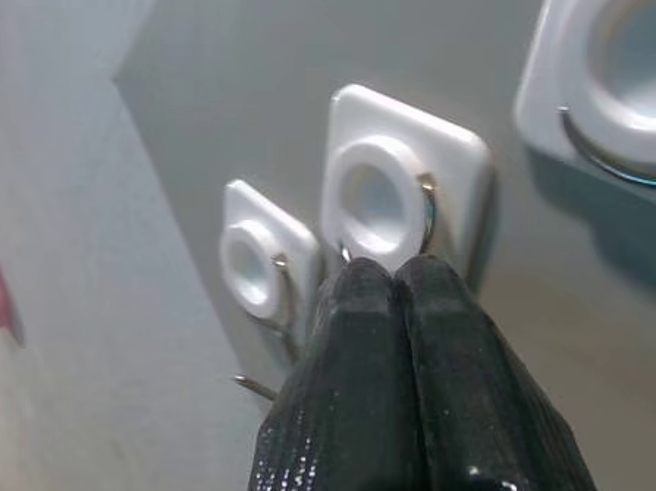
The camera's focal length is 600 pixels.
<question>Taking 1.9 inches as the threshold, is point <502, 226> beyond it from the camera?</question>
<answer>Yep</answer>
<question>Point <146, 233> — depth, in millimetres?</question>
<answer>234 millimetres</answer>
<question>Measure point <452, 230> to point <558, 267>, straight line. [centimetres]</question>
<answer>2 centimetres</answer>
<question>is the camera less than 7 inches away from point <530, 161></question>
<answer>Yep</answer>
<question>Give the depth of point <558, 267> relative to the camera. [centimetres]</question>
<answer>10 centimetres</answer>
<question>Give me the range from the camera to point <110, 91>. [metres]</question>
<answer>0.22 metres</answer>
